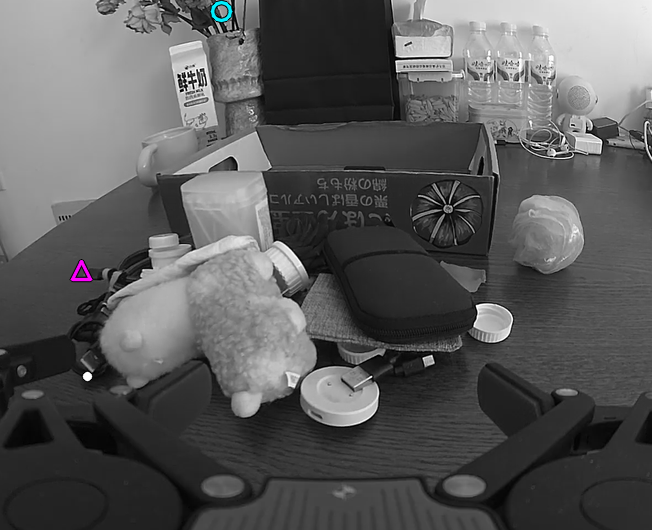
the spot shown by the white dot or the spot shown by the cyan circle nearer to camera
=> the spot shown by the white dot
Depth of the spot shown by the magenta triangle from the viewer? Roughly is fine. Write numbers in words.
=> three hundred ninety-four millimetres
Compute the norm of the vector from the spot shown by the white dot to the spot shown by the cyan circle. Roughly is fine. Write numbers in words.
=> seven hundred ninety-two millimetres
